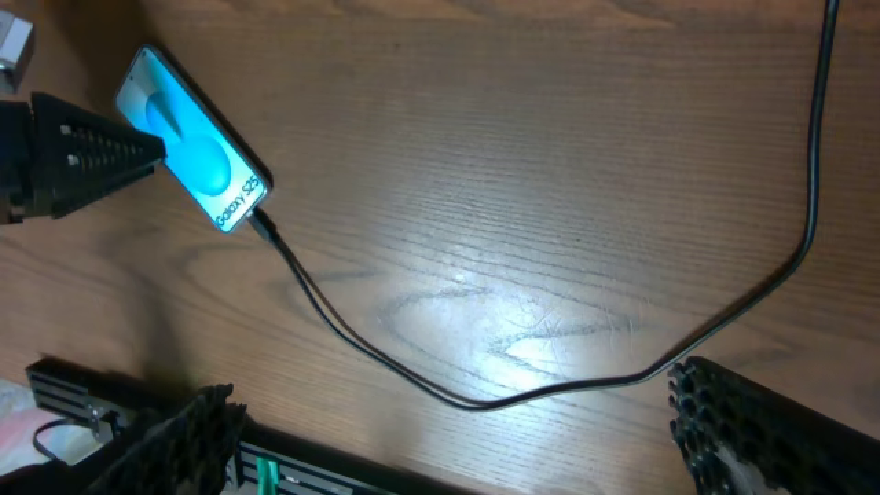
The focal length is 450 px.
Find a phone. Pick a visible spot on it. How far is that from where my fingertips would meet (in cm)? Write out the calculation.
Where the fingertips would meet: at (434, 409), depth ≈ 9.5 cm
Phone: at (209, 162), depth ≈ 35.1 cm
Ahead = object depth - fingertip depth = 35.1 - 9.5 = 25.6 cm
Right of the fingertips ≈ -17.9 cm
Down from the fingertips ≈ -10.0 cm
Straight-line distance = √(ahead² + right² + down²) = √(25.6² + (-17.9)² + (-10.0)²) = 32.8 cm
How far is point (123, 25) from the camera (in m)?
0.345
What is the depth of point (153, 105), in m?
0.350
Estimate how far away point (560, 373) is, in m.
0.328
